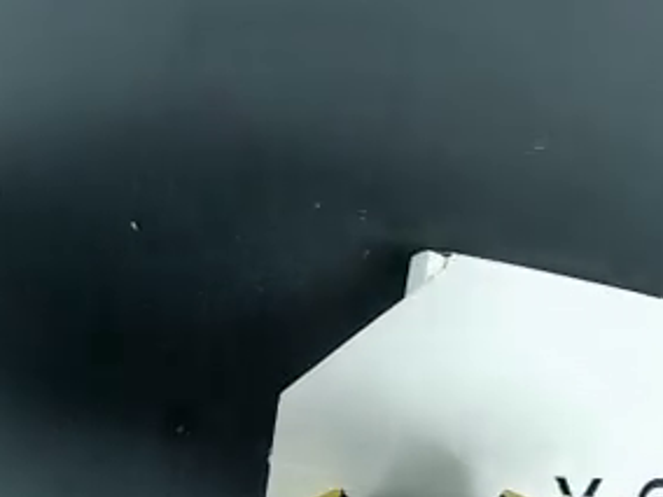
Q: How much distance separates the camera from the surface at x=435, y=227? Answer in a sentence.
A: The camera is separated from the surface at x=435, y=227 by 6.6 inches.
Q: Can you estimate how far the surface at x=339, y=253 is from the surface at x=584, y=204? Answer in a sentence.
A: The vector from the surface at x=584, y=204 to the surface at x=339, y=253 has a length of 3.6 inches.
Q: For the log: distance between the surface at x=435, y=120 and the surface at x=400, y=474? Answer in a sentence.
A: The surface at x=435, y=120 and the surface at x=400, y=474 are 4.8 inches apart.
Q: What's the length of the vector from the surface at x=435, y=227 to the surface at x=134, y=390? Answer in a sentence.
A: The surface at x=435, y=227 and the surface at x=134, y=390 are 4.9 inches apart.
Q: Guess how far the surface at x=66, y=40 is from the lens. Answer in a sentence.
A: The z-distance from the camera to the surface at x=66, y=40 is 7.1 inches.
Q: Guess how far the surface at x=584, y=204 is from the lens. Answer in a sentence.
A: The camera sees the surface at x=584, y=204 at a depth of 6.6 inches.
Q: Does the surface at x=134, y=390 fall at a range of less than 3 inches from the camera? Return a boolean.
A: False
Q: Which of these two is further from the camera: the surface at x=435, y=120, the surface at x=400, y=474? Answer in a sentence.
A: Between the surface at x=435, y=120 and the surface at x=400, y=474, the object deeper in the scene is the surface at x=435, y=120.
